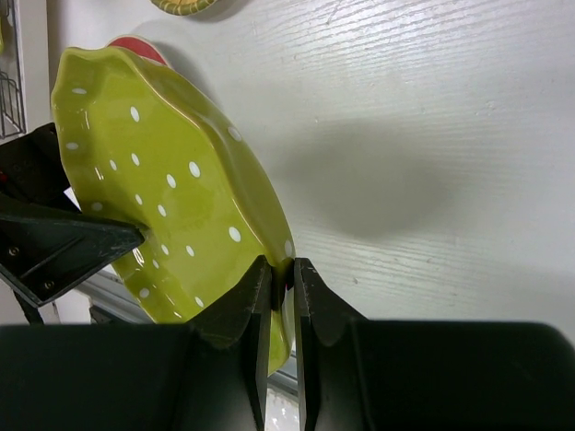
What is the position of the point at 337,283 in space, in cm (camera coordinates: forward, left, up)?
(30.2, -4.2, -5.6)

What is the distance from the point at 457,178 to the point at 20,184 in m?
0.292

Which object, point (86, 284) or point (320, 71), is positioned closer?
point (320, 71)

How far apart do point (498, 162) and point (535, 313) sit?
0.093m

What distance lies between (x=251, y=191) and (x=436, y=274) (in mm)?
167

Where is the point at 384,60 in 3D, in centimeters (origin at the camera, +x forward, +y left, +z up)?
(23.4, -6.3, 10.1)

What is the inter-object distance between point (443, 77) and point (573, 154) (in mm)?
80

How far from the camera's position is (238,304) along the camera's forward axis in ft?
0.302

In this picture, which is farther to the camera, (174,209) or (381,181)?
(381,181)

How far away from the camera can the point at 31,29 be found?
45.9 cm

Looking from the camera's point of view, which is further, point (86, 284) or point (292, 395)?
point (86, 284)

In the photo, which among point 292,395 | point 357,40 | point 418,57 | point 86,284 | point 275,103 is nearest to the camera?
point 418,57

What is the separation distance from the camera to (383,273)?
0.273 meters

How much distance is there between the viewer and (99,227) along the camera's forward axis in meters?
0.220

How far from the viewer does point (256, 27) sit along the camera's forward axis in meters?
0.288

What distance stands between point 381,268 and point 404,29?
16.3cm

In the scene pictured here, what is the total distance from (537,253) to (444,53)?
0.128 meters

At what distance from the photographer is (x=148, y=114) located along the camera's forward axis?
175mm

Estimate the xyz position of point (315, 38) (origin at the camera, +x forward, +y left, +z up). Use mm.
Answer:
(260, -20, 128)

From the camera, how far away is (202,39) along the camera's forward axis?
327 millimetres

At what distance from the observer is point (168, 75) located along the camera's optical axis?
0.485 feet

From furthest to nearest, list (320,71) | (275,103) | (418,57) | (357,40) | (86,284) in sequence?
(86,284), (275,103), (320,71), (357,40), (418,57)

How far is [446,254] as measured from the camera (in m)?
0.241
